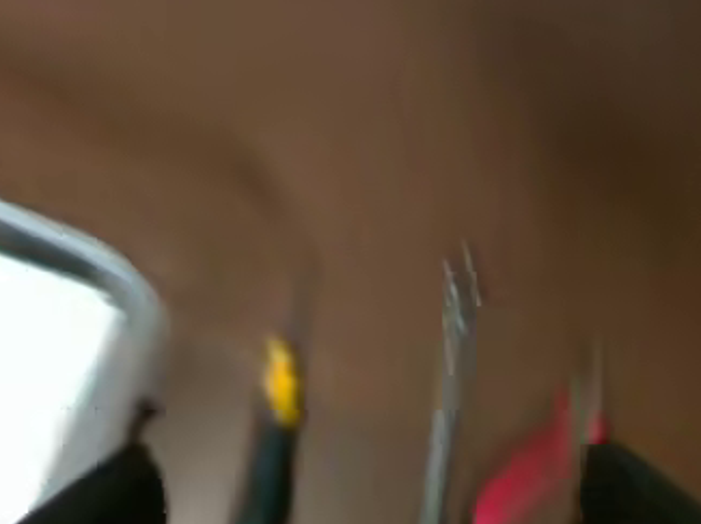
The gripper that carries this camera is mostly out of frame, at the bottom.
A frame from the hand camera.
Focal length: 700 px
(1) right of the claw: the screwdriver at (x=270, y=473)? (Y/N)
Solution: N.
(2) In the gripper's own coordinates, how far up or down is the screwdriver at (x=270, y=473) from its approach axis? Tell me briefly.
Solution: It's 6.1 in down.
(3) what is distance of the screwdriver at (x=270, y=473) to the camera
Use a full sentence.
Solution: In camera coordinates, the screwdriver at (x=270, y=473) has a depth of 12.5 in.
